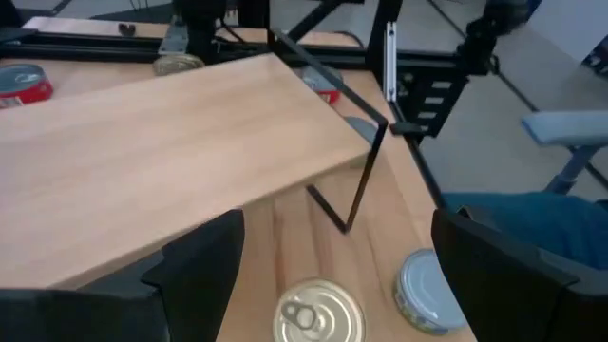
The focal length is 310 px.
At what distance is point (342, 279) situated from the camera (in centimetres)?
35.3

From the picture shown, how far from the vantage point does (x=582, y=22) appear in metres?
2.750

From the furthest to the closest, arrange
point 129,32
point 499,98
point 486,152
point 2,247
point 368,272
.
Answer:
point 499,98 > point 486,152 > point 129,32 > point 368,272 > point 2,247

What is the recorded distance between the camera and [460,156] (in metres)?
1.697

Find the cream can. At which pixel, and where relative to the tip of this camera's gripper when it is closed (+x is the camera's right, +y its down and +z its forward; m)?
(318, 309), offset (0.001, 0.107, 0.177)

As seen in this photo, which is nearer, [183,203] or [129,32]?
[183,203]

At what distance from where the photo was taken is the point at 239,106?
1.018 ft

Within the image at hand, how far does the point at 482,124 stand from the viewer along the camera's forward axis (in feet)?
6.333

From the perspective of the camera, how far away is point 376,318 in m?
0.328

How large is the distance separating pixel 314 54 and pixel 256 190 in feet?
1.685

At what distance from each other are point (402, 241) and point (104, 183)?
0.332 m

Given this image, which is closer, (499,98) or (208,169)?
(208,169)

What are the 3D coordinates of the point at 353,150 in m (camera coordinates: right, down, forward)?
(0.044, -0.022, 0.284)

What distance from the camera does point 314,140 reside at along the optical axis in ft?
0.947

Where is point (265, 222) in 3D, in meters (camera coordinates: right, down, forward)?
(-0.052, 0.061, 0.393)

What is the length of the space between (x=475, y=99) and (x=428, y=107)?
1671mm

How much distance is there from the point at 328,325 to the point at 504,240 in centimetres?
23.6

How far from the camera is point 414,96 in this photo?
0.727m
